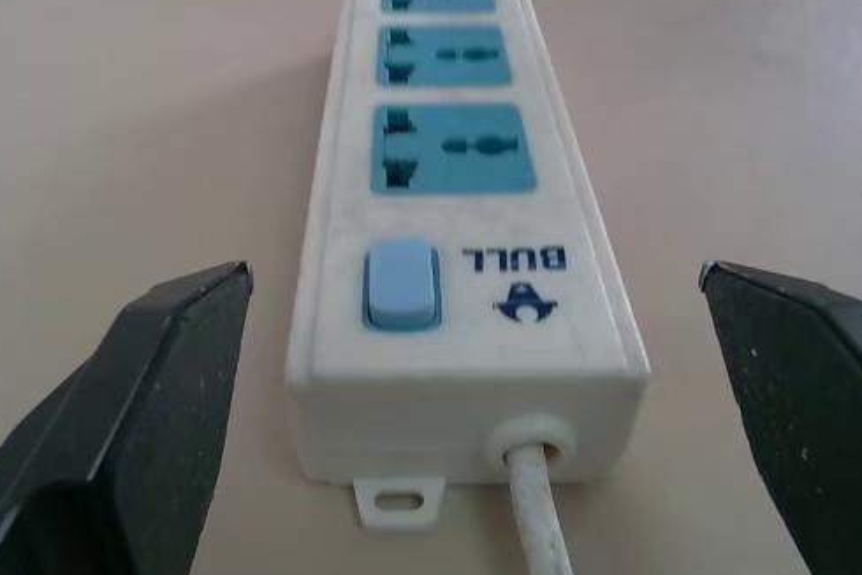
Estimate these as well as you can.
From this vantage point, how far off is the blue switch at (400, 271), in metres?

0.117

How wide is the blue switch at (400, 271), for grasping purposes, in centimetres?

1.2

